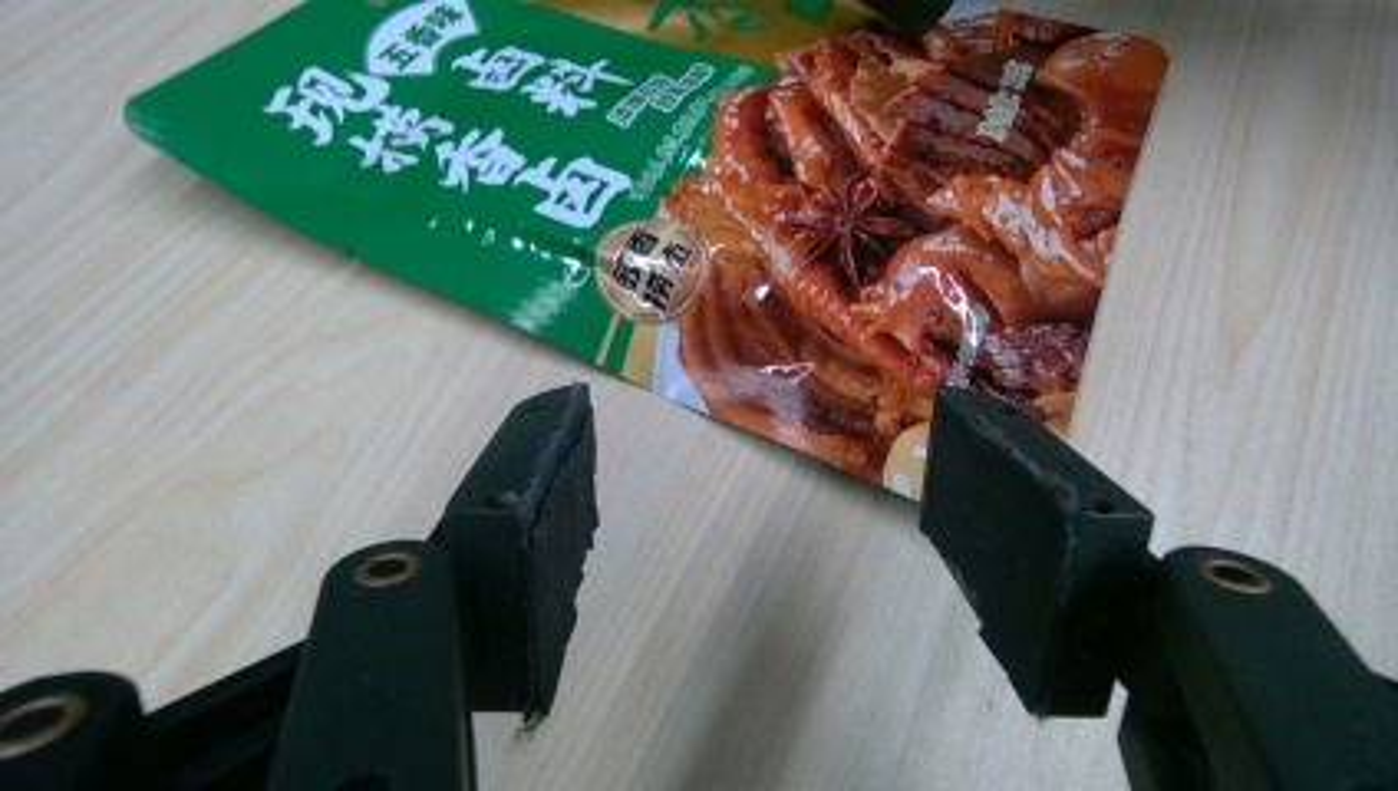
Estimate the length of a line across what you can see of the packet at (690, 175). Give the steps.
Actual size ≈ 23.5 cm
Edge pixels: (229, 48), (1100, 288)
Size in the image = sqrt((1100 - 229)^2 + (288 - 48)^2) = 903 px
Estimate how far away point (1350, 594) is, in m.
0.132
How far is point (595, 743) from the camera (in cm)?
12.2
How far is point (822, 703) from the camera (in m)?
0.125
